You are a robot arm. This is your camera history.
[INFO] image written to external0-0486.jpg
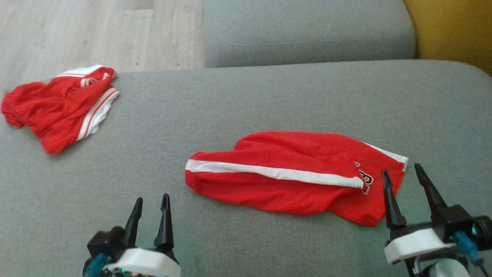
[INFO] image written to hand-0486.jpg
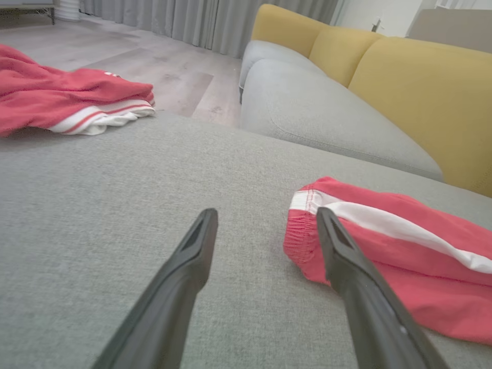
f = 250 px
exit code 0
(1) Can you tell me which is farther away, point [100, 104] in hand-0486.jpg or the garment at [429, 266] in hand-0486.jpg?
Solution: point [100, 104] in hand-0486.jpg
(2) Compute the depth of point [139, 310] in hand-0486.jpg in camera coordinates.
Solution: 0.061 meters
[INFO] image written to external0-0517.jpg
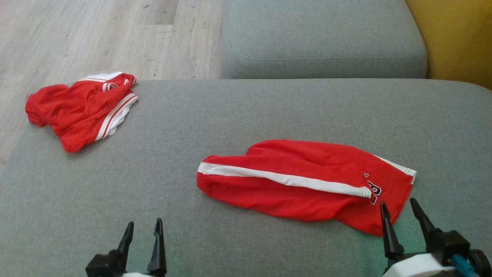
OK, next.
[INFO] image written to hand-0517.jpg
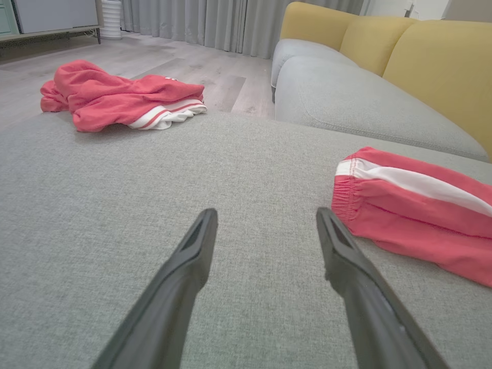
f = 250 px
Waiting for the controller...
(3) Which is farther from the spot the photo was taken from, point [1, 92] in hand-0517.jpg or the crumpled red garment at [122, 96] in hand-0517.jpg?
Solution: point [1, 92] in hand-0517.jpg
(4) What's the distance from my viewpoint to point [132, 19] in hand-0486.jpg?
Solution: 3.242 meters
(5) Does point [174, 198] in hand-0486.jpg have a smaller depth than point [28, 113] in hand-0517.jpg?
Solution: yes
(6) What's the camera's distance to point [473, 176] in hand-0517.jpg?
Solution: 0.344 meters
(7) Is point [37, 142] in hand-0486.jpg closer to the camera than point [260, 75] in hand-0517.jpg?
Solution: yes
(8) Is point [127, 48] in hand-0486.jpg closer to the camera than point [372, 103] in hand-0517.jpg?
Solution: no
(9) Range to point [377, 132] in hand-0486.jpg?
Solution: 0.690 meters
